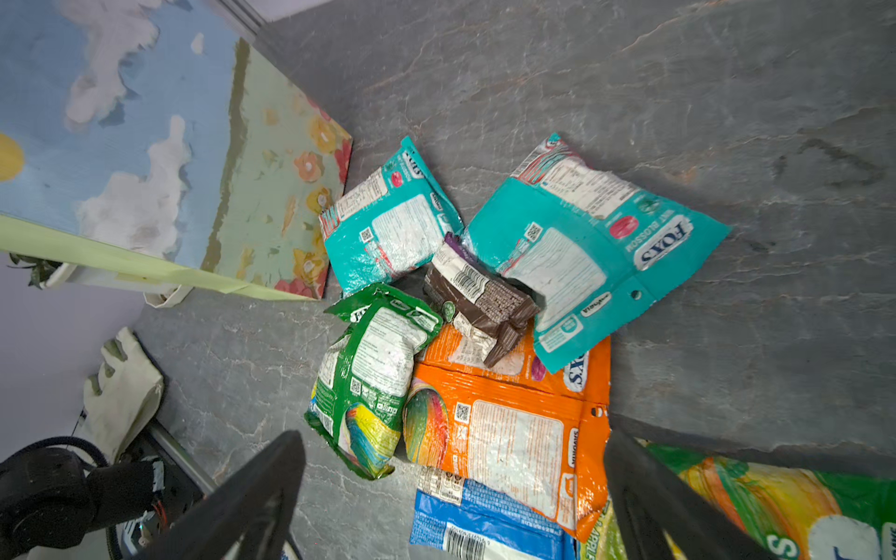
Q: Quick one: left or right to back the gripper off from the teal packet at pixel (595,241)?
A: left
Q: Judging by the photo, is the teal packet at pixel (595,241) more to the left or more to the right than the green packet at pixel (359,393)?
A: right
Q: Will moving the gripper forward by 82 millimeters undershoot the green packet at pixel (359,393) at the fingertips?
A: Yes
Q: Moving forward 51 millimeters, would the gripper's fingertips stop short of the teal packet at pixel (595,241)?
A: Yes
Q: In image coordinates, must the green packet at pixel (359,393) move up or down to reach the teal packet at pixel (595,241)?
A: up
